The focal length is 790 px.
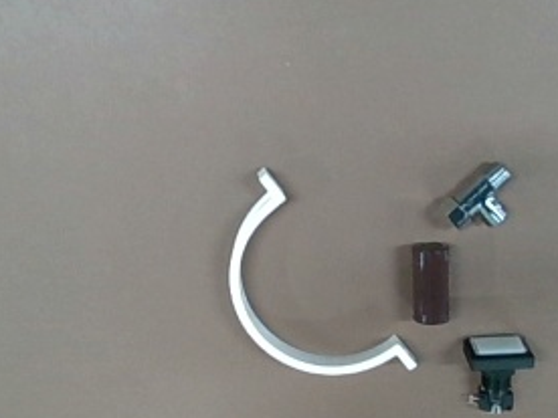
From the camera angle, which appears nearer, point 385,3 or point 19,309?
point 385,3

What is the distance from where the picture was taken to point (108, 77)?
0.609 meters

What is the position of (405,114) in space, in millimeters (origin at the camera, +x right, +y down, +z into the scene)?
(98, -74, 610)

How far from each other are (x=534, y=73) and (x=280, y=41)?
0.649 ft

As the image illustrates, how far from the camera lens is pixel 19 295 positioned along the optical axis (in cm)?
64.4

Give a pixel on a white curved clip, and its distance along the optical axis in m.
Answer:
(265, 342), 0.625 m

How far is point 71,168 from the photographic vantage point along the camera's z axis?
0.623 meters

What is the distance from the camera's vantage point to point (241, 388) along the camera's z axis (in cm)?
65.7

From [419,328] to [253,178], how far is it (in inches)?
7.23

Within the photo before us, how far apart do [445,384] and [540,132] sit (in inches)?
8.71

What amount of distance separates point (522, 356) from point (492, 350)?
0.024m

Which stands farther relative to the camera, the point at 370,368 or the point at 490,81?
the point at 370,368

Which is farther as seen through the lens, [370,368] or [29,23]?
[370,368]

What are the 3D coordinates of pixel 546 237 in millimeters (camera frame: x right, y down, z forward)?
(215, 23, 627)

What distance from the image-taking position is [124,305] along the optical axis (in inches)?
25.37

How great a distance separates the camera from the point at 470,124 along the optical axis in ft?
2.004

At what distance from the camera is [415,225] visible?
627 millimetres

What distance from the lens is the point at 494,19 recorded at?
1.953 ft
